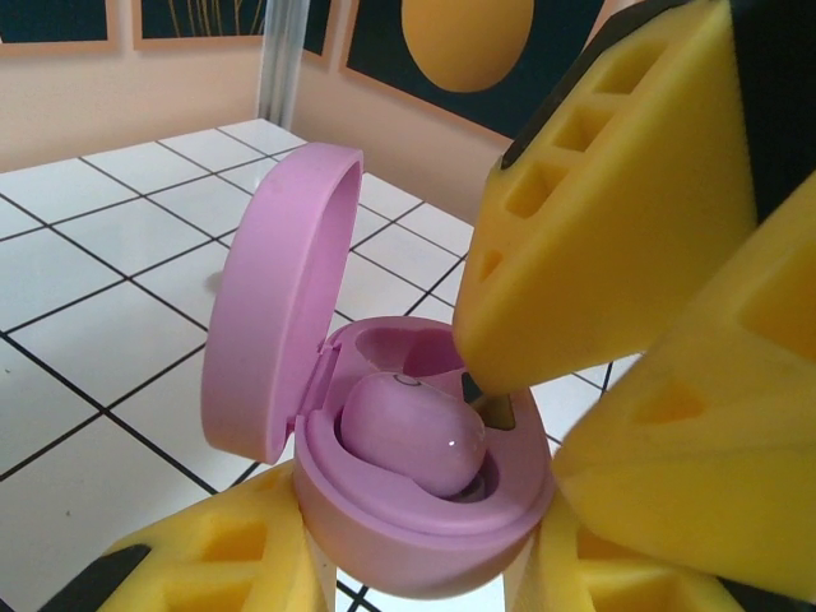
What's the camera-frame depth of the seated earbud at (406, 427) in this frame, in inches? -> Roughly 2.7in.
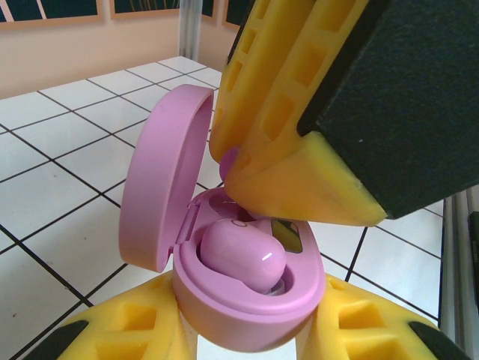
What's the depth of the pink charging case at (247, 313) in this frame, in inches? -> Roughly 2.4in.
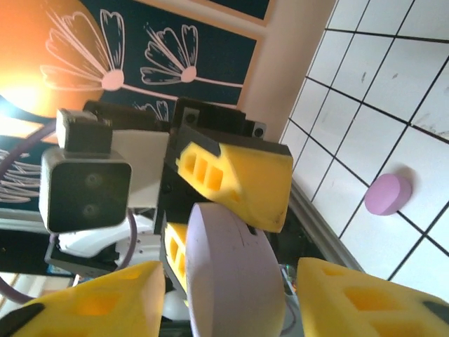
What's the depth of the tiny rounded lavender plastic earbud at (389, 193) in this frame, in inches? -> Roughly 13.5in.
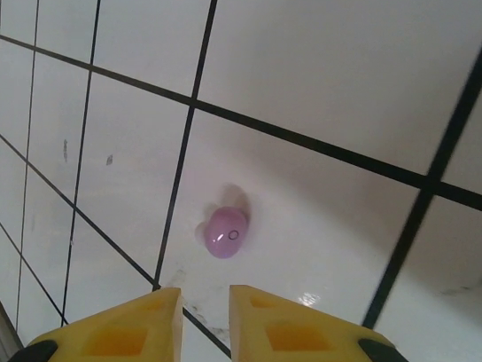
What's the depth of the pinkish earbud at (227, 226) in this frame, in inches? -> Roughly 5.5in.
